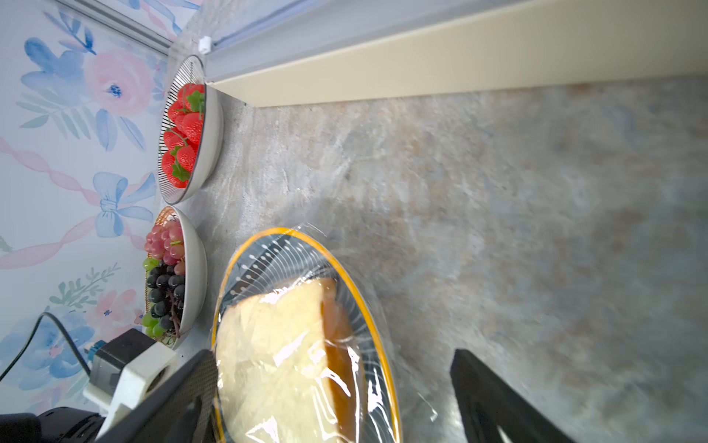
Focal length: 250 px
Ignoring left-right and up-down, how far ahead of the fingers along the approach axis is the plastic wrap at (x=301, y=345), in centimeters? Looks like 3.9 cm.
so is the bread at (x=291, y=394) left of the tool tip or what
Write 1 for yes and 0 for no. 1
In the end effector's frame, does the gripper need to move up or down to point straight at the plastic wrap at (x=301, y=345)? Move down.
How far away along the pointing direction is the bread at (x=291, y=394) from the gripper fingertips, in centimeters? Around 2.7 cm forward.
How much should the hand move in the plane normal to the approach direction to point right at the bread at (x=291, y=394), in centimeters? Move 2.9 cm to the left and 6.5 cm down.
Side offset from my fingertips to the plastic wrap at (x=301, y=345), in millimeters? My estimate is 24 mm to the left.
